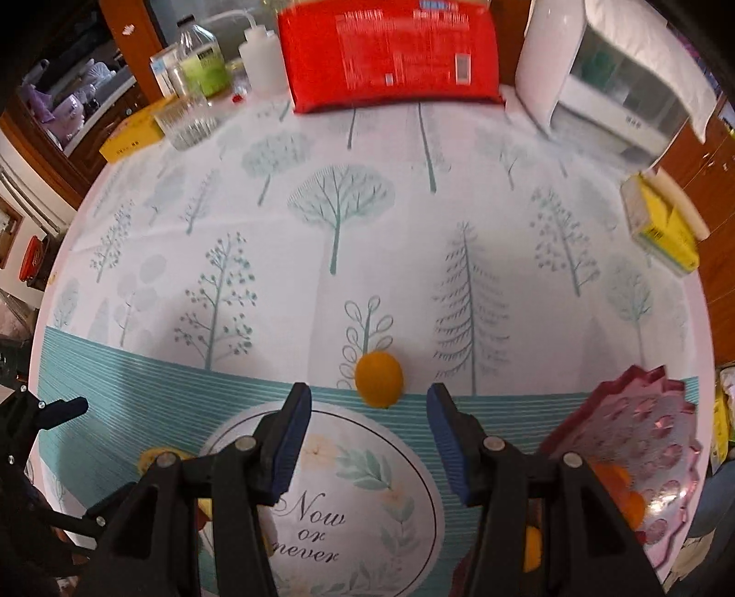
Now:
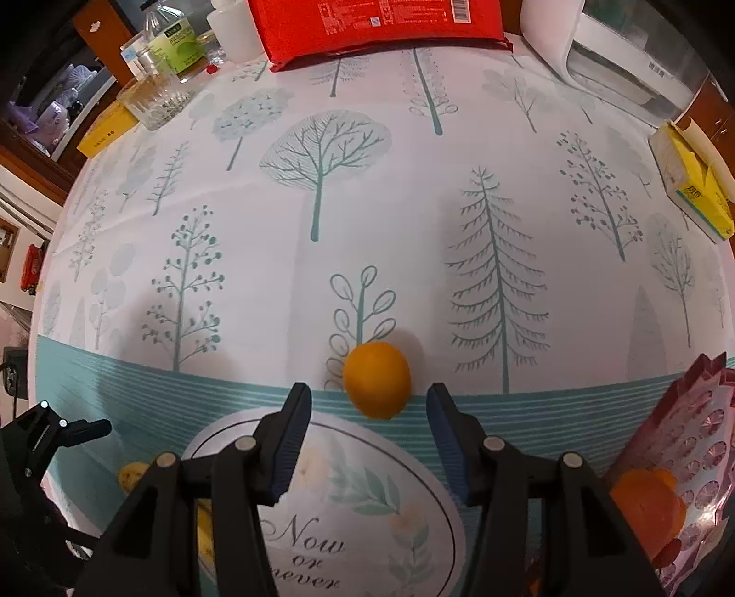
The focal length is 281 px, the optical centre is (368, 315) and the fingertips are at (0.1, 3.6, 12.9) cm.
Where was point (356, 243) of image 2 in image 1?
[365, 278]
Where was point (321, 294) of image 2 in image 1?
[337, 315]
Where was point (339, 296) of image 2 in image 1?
[351, 318]
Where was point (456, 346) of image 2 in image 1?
[437, 358]
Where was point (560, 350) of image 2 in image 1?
[518, 365]
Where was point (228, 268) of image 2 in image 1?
[260, 288]
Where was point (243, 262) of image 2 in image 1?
[273, 285]
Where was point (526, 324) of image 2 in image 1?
[491, 344]
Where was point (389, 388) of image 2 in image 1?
[386, 387]
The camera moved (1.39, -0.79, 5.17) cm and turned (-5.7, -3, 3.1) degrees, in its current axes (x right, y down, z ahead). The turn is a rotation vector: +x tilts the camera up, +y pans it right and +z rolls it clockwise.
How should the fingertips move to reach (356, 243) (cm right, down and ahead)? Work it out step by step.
Same point in image 1: (365, 278)
Lens distortion: small
Corrected for the turn = (365, 278) rotated by (5.7, 3, -3.1) degrees = (377, 249)
Shift in x = 377 - 356 = 21 px
Pixels from centre = 377 - 368 = 9 px
Depth = (focal length * move right - pixels from centre * move ahead) / shift = (281 * 1.39 - 9 * 5.17) / 21 = (390.59 - 46.53) / 21 = 344.06 / 21 = 16.4 cm
Right of the camera = (x - centre x) * depth / focal length = (356 - 368) * 16.4 / 281 = -0.7 cm
Down from the camera = (y - centre y) * depth / focal length = (243 - 315) * 16.4 / 281 = -4.2 cm
Offset = (right, down, depth) - fingertips = (-0.7, -4.2, 16.4) - (0.1, 3.6, 12.9) = (-0.8, -7.8, 3.5) cm
Would the fingertips close on that exact spot? no
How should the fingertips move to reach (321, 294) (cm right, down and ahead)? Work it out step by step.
Same point in image 1: (337, 315)
Lens distortion: small
Corrected for the turn = (337, 315) rotated by (5.7, 3, -3.1) degrees = (351, 288)
Shift in x = 351 - 321 = 30 px
Pixels from centre = 351 - 368 = -17 px
Depth = (focal length * move right - pixels from centre * move ahead) / shift = (281 * 1.39 - (-17) * 5.17) / 30 = (390.59 - (-87.89)) / 30 = 478.48 / 30 = 15.9 cm
Right of the camera = (x - centre x) * depth / focal length = (321 - 368) * 15.9 / 281 = -2.7 cm
Down from the camera = (y - centre y) * depth / focal length = (294 - 315) * 15.9 / 281 = -1.2 cm
Offset = (right, down, depth) - fingertips = (-2.7, -1.2, 15.9) - (0.1, 3.6, 12.9) = (-2.8, -4.8, 3.0) cm
Would the fingertips close on that exact spot? no
